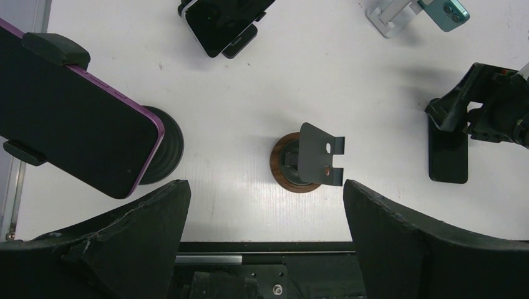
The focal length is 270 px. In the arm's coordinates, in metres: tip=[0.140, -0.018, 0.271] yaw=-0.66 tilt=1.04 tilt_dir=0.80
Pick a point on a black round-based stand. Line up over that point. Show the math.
Black round-based stand: at (164, 162)
Going straight down, the gripper lands at: (235, 190)
Gap right in the picture ≈ -0.101 m
Gap up in the picture ≈ 0.038 m
Picture right, in the arm's axes = (cos(yaw), sin(yaw)) = (cos(-0.66), sin(-0.66)) = (0.790, -0.613)
Picture up, in the arm's axes = (-sin(yaw), cos(yaw)) = (0.613, 0.790)
Move = gap right × picture right + gap up × picture up = -0.101 × (0.790, -0.613) + 0.038 × (0.613, 0.790) = (-0.056, 0.092) m
Target = tip + move = (0.140, -0.018) + (-0.056, 0.092) = (0.084, 0.074) m
Length of the move = √((-0.056)² + 0.092²) = 0.108 m
Lined up to begin with (within 0.02 m)? 0.108 ≥ 0.02, so no
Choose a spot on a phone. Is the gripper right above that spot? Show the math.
Phone: at (68, 116)
Going straight down, the gripper lands at: (235, 190)
Gap right in the picture ≈ -0.119 m
Gap up in the picture ≈ 0.043 m
Picture right, in the arm's axes = (cos(yaw), sin(yaw)) = (cos(-0.66), sin(-0.66)) = (0.790, -0.613)
Picture up, in the arm's axes = (-sin(yaw), cos(yaw)) = (0.613, 0.790)
Move = gap right × picture right + gap up × picture up = -0.119 × (0.790, -0.613) + 0.043 × (0.613, 0.790) = (-0.068, 0.107) m
Target = tip + move = (0.140, -0.018) + (-0.068, 0.107) = (0.072, 0.089) m
Length of the move = √((-0.068)² + 0.107²) = 0.127 m
Lined up (within 0.02 m)? 0.127 ≥ 0.02, so no
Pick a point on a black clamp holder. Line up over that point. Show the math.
Black clamp holder: at (304, 151)
Going straight down, the gripper lands at: (235, 190)
Gap right in the picture ≈ 0.069 m
Gap up in the picture ≈ 0.043 m
Picture right, in the arm's axes = (cos(yaw), sin(yaw)) = (cos(-0.66), sin(-0.66)) = (0.790, -0.613)
Picture up, in the arm's axes = (-sin(yaw), cos(yaw)) = (0.613, 0.790)
Move = gap right × picture right + gap up × picture up = 0.069 × (0.790, -0.613) + 0.043 × (0.613, 0.790) = (0.081, -0.008) m
Target = tip + move = (0.140, -0.018) + (0.081, -0.008) = (0.221, -0.026) m
Length of the move = √(0.081² + (-0.008)²) = 0.081 m
Lined up to begin with (within 0.02 m)? 0.081 ≥ 0.02, so no
